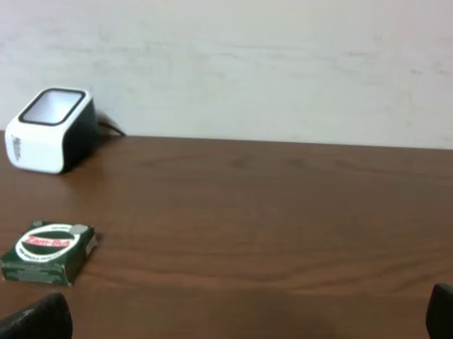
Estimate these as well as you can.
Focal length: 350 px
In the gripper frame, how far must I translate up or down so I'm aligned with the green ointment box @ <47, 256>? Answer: 11.1 cm down
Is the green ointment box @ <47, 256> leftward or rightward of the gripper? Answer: left
